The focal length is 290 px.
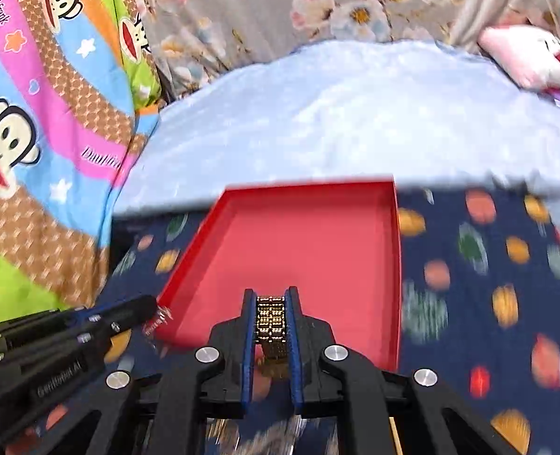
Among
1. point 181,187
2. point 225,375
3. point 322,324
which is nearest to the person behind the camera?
point 225,375

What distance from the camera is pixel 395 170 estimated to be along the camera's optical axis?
388mm

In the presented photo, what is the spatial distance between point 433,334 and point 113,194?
602 mm

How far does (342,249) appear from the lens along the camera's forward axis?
346mm

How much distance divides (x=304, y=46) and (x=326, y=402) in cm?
116.4

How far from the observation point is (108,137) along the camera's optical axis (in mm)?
618

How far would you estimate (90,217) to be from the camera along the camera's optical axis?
484mm

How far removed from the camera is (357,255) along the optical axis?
0.334 m

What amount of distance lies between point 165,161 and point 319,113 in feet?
1.143

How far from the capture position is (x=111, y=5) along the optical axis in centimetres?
64.7

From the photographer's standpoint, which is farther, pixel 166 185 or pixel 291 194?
pixel 166 185

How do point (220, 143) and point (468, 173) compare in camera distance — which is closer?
point (468, 173)

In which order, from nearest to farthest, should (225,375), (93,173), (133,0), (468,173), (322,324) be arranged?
(225,375), (322,324), (468,173), (93,173), (133,0)

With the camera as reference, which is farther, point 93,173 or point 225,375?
point 93,173

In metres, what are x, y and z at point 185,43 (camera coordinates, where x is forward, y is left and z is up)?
(0.974, 0.380, 0.754)

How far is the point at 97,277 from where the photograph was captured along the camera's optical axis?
0.447 metres

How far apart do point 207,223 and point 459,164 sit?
37.2cm

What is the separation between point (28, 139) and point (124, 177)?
255mm

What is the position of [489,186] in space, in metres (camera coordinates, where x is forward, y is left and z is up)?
(0.339, -0.303, 0.059)

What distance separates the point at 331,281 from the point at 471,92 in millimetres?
632

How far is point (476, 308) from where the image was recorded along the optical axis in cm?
23.9

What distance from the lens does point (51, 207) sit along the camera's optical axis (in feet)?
1.509

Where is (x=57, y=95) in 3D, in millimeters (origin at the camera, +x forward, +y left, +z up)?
(525, 567, 341)
